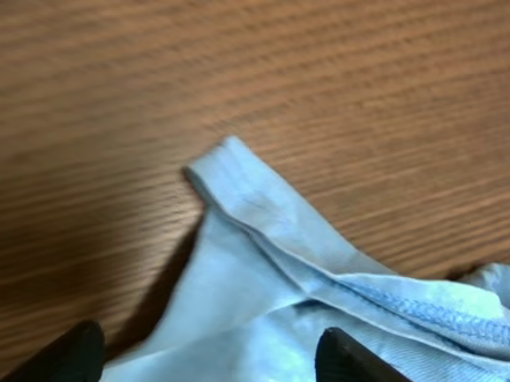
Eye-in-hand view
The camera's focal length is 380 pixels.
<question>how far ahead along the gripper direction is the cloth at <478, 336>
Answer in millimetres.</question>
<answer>roughly 48 mm</answer>
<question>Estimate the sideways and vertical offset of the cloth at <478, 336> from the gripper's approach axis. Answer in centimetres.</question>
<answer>right 11.4 cm, down 4.7 cm</answer>
